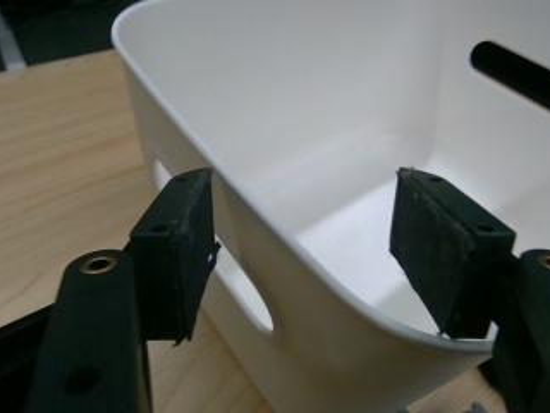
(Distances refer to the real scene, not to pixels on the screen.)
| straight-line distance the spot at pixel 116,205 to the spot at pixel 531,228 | 30.7 centimetres |
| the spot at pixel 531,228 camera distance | 27.4 centimetres |
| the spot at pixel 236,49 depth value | 23.4 centimetres |
